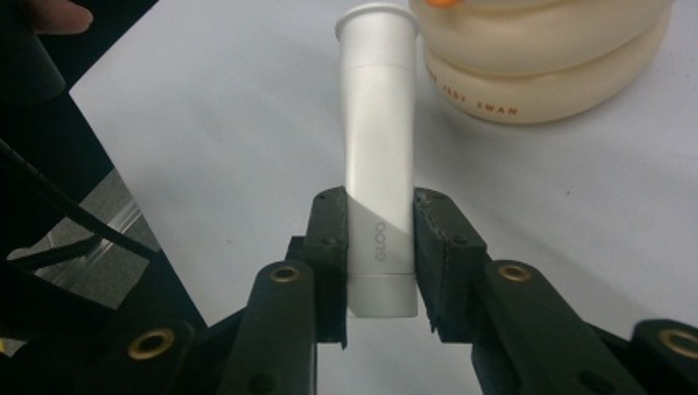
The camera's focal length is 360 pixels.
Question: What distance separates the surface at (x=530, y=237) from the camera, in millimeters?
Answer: 150

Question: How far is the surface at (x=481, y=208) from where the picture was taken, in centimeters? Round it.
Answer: 16

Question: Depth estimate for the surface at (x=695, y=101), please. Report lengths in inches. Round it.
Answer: 6

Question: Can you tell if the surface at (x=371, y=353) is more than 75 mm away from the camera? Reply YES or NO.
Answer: YES

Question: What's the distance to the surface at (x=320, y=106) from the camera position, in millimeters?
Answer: 231

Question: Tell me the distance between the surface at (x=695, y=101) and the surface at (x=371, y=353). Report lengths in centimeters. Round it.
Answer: 17

